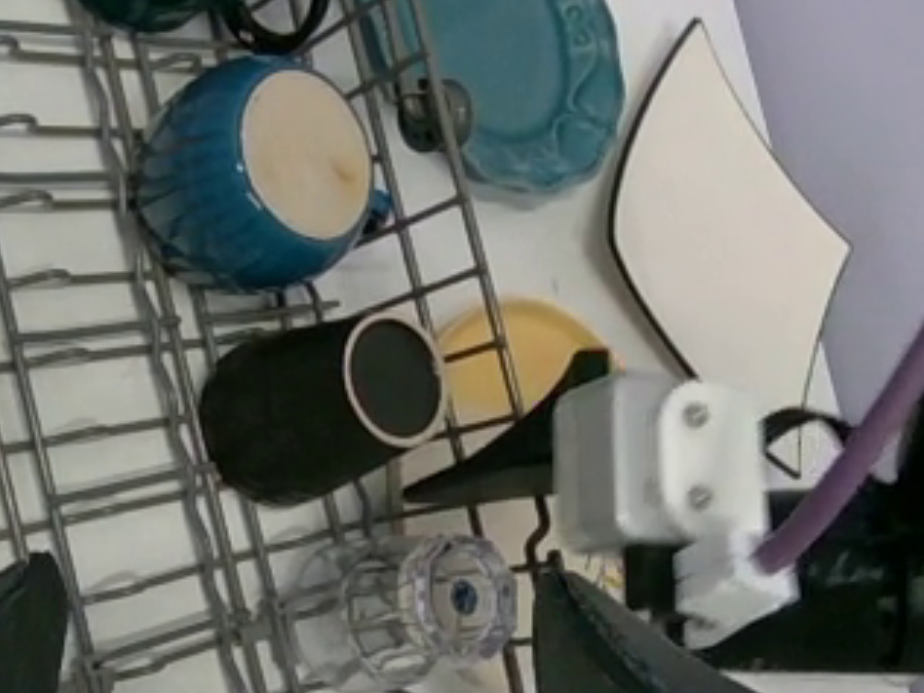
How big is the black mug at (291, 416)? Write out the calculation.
Real size ≈ 9.6 cm
Edge pixels: (205, 445), (444, 365)
Size in pixels = √((444 - 205)² + (445 - 365)²) = 252 px
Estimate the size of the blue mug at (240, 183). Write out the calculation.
Real size ≈ 8.8 cm
Edge pixels: (148, 230), (357, 125)
Size in pixels = √((357 - 148)² + (230 - 125)²) = 234 px
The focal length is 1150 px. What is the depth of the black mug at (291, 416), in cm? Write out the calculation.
Depth = focal length × real size / size in pixels = 1150 × 9.6 / 252 = 43.8 cm
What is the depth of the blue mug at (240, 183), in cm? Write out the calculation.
Depth = focal length × real size / size in pixels = 1150 × 8.8 / 234 = 43.2 cm
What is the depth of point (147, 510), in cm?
43.0
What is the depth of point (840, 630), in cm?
32.5
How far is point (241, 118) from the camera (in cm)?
39.7
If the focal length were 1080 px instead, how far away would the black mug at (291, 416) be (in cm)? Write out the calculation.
Depth = focal length × real size / size in pixels = 1080 × 9.6 / 252 = 41.1 cm
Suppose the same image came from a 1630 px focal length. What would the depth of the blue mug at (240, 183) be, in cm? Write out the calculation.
Depth = focal length × real size / size in pixels = 1630 × 8.8 / 234 = 61.3 cm
